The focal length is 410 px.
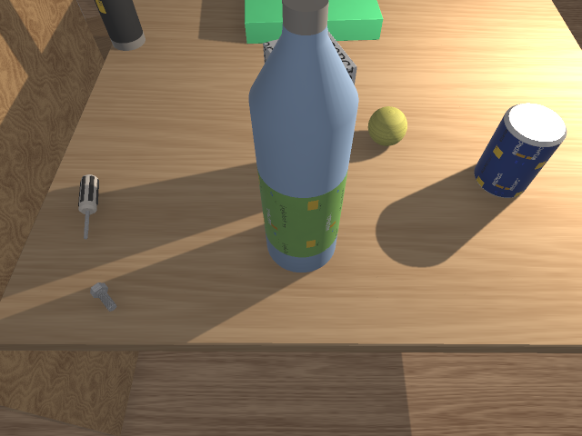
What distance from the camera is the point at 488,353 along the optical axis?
1.346m

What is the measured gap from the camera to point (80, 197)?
53.7 centimetres

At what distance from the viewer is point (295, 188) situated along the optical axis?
356mm

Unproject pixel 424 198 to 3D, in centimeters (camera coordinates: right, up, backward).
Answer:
(18.4, 2.7, -55.5)

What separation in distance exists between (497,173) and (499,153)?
1.24 inches

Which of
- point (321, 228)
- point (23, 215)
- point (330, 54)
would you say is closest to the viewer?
point (330, 54)

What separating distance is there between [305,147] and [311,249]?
0.538 feet

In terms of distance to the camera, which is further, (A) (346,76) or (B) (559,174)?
(B) (559,174)

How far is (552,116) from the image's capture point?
484mm

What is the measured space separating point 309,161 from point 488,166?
324 millimetres

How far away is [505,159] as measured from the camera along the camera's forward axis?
501 millimetres

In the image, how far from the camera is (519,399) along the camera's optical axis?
1267 mm

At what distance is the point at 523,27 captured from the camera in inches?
30.53

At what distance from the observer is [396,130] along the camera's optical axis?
56.6cm

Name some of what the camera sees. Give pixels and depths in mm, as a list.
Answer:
- bottle (303, 138): 303 mm
- ball (387, 126): 564 mm
- bolt (103, 295): 471 mm
- can (519, 149): 478 mm

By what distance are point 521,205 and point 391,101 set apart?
0.259 metres

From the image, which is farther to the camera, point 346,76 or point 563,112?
point 563,112

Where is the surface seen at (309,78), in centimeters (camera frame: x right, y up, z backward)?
(1.3, 9.7, -28.2)
